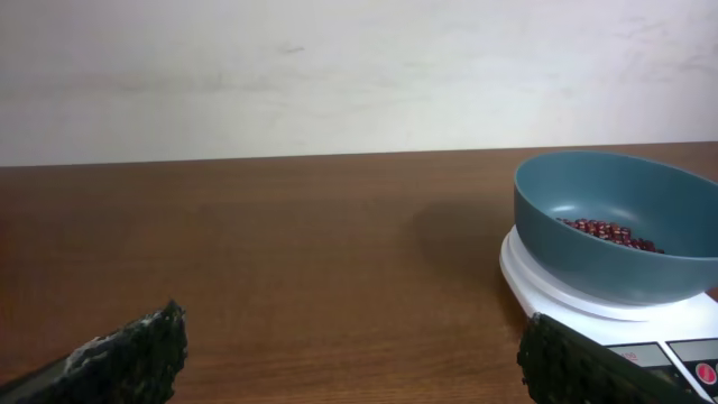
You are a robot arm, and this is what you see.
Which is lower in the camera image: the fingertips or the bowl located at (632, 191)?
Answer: The fingertips are lower in the camera image.
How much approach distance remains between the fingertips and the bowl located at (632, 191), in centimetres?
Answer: Approx. 25.0 centimetres.
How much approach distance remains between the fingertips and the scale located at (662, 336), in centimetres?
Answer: Approx. 12.8 centimetres.
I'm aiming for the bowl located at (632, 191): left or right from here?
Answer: My answer: right.
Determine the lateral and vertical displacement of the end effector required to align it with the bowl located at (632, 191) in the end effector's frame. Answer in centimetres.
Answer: Go 26.5 centimetres right and 7.2 centimetres down.
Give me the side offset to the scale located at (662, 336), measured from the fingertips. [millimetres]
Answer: Should be 227 millimetres right.
